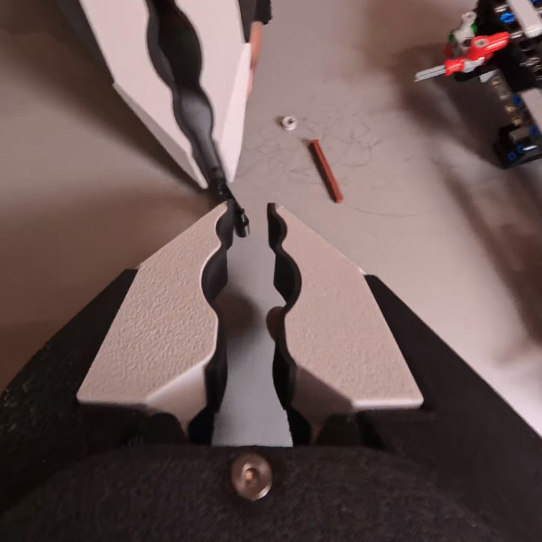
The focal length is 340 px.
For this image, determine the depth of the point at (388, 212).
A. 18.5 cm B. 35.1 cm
A.
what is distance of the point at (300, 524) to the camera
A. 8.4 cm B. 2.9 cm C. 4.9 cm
C.
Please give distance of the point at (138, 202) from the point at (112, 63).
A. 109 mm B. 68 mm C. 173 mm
B.
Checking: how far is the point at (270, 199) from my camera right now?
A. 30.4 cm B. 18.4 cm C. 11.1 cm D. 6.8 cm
B.
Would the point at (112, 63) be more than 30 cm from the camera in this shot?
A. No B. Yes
A.
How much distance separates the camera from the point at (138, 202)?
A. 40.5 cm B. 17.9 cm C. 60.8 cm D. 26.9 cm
B.
